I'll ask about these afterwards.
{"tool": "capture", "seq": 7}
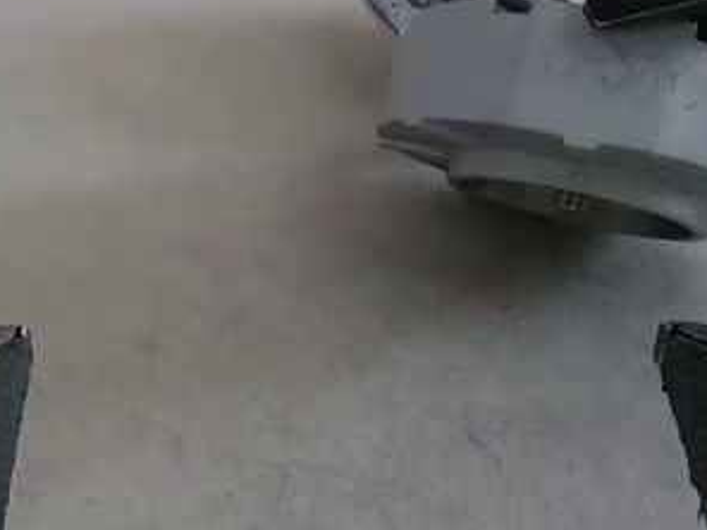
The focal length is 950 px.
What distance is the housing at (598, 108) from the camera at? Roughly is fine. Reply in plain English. It's 176 millimeters away.
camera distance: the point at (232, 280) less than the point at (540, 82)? no
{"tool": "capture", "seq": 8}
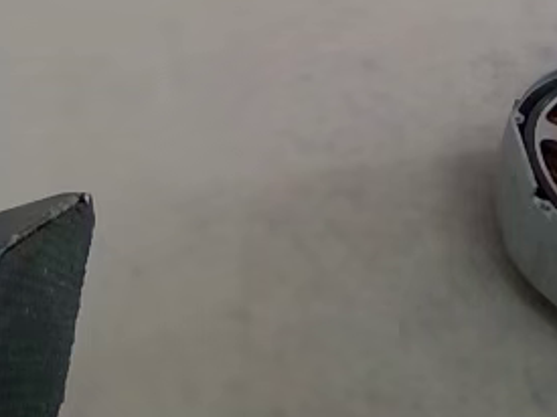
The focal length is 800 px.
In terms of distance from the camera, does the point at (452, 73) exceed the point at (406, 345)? yes
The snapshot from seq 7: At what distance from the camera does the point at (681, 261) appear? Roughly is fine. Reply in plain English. Roughly 249 millimeters.
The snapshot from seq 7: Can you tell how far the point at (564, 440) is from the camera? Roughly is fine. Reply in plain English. Roughly 197 millimeters from the viewpoint.
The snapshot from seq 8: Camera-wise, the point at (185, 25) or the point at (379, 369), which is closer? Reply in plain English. It's the point at (379, 369).
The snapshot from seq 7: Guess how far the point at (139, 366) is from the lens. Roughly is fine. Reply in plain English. The point at (139, 366) sits about 189 millimeters away.
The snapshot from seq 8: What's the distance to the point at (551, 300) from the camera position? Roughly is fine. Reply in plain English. Somewhere near 191 millimeters.
